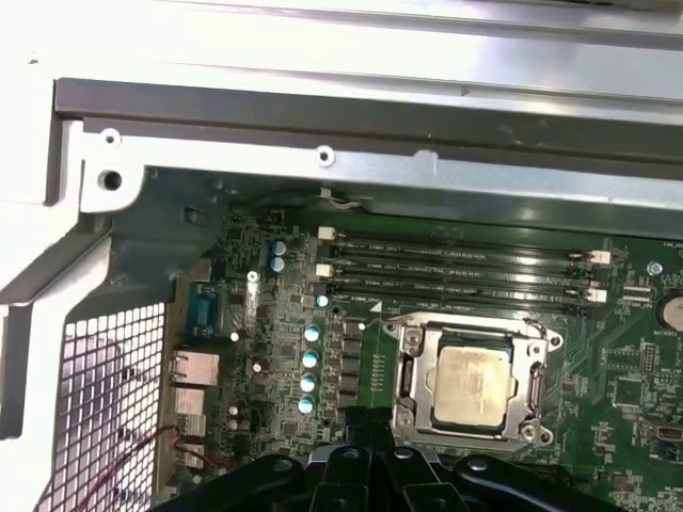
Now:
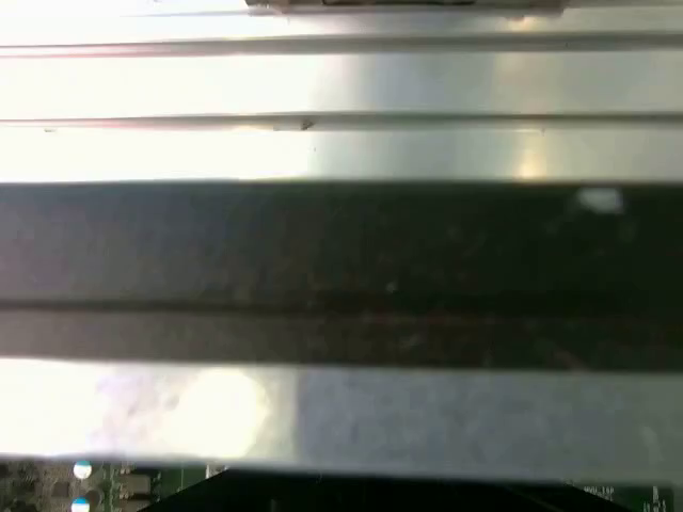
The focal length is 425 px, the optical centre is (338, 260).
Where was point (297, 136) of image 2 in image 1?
[459, 100]
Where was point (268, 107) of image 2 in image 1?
[440, 75]
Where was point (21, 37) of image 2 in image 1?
out of view
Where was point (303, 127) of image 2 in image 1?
[462, 94]
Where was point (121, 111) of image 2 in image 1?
[320, 67]
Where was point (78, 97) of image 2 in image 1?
[286, 52]
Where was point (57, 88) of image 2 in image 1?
[268, 43]
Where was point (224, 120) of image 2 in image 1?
[403, 82]
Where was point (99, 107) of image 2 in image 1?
[303, 62]
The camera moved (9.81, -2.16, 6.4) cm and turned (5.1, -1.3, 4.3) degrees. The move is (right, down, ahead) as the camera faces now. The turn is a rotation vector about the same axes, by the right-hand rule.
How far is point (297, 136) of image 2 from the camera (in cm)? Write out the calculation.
Match in image 1: (459, 100)
Lens distortion: small
With the camera's turn undone = (459, 100) rotated by (-5.1, 1.3, -4.3) degrees = (455, 132)
Disparity in x = 455 - 297 = 158 px
Pixels from centre = 455 - 338 = 117 px
Depth = (focal length * move right - pixels from centre * move ahead) / disparity = (425 * 9.81 - 117 * 6.4) / 158 = (4169.25 - 748.8) / 158 = 3420.45 / 158 = 21.6 cm
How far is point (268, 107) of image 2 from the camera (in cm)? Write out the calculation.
Match in image 1: (440, 75)
Lens distortion: small
With the camera's turn undone = (440, 75) rotated by (-5.1, 1.3, -4.3) degrees = (434, 110)
Disparity in x = 434 - 268 = 166 px
Pixels from centre = 434 - 338 = 96 px
Depth = (focal length * move right - pixels from centre * move ahead) / disparity = (425 * 9.81 - 96 * 6.4) / 166 = (4169.25 - 614.4) / 166 = 3554.85 / 166 = 21.4 cm
